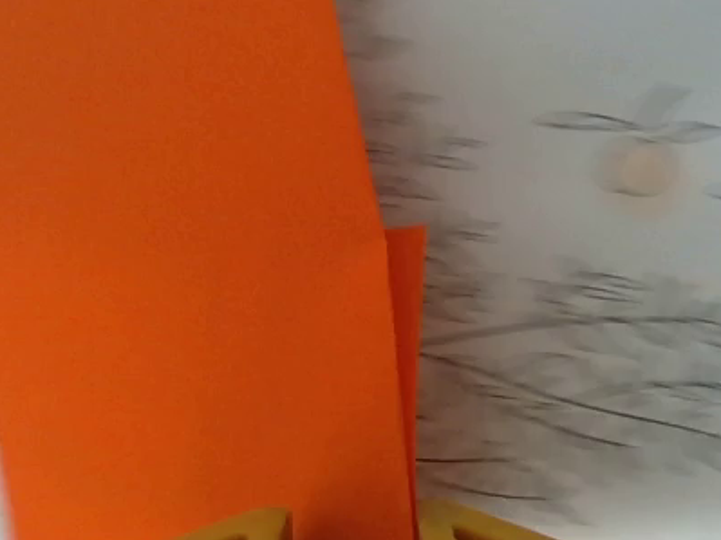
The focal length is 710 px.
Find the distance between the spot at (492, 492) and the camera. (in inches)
~4.6 inches

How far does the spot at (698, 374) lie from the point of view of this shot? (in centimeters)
~10.5 centimeters

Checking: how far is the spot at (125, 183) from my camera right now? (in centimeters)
~12.9 centimeters

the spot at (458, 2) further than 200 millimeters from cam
No

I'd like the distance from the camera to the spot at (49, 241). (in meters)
~0.136 meters

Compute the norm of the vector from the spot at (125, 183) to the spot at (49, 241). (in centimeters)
~2.1 centimeters

